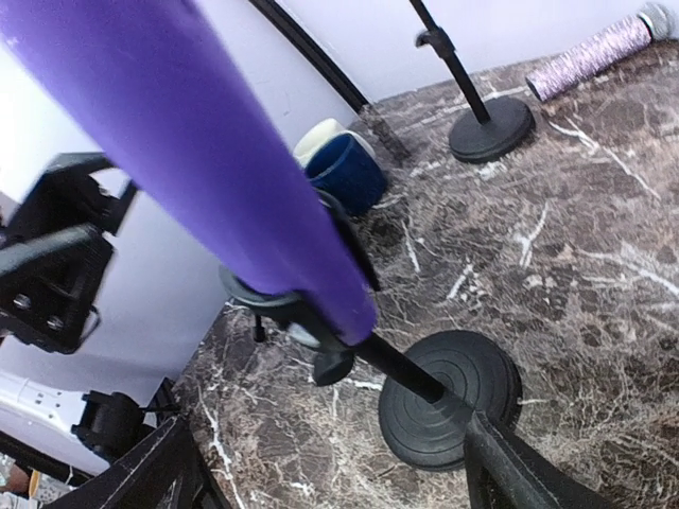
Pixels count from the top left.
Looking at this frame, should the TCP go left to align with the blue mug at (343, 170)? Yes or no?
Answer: no
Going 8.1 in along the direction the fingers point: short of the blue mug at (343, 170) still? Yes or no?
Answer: yes
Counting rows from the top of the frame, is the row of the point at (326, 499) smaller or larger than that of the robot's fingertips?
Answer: larger
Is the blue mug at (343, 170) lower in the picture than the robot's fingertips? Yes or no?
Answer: no
